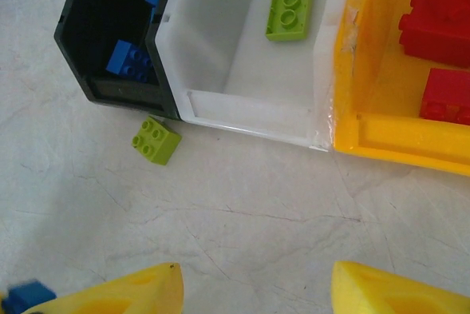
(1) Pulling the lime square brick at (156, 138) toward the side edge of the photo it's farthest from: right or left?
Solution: Right
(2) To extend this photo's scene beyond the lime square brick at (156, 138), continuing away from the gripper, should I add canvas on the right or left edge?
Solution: Left
